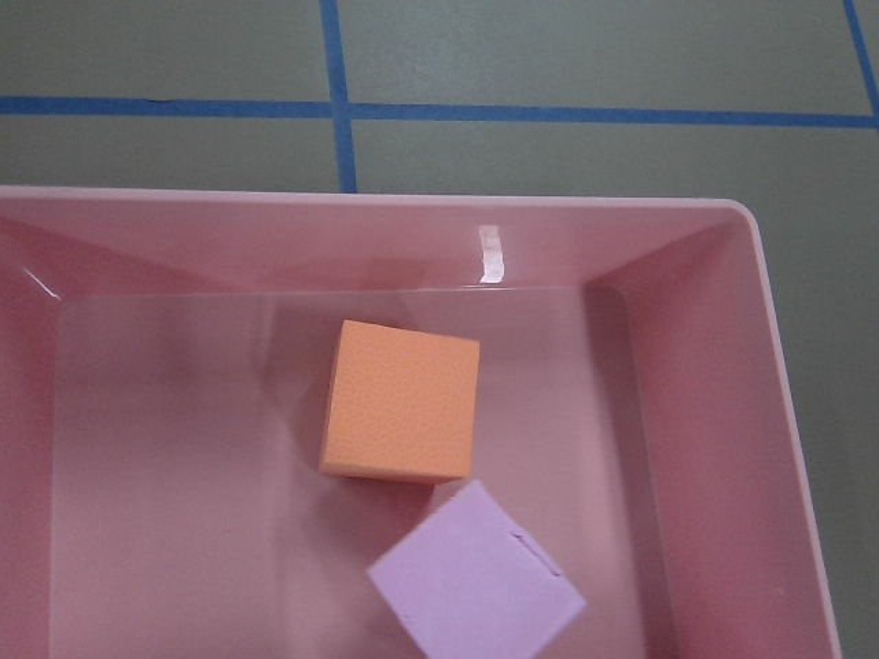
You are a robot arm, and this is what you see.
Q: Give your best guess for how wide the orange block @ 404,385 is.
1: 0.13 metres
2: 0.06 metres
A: 2
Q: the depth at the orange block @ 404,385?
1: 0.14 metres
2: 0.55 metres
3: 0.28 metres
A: 3
